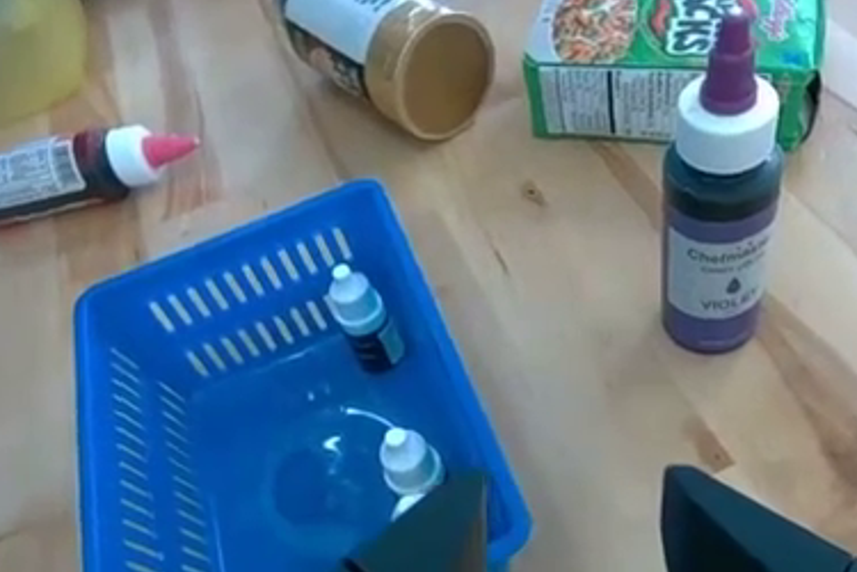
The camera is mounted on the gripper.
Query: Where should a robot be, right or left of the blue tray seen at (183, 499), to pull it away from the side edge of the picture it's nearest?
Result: right
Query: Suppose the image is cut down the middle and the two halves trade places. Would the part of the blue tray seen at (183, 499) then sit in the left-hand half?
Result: no
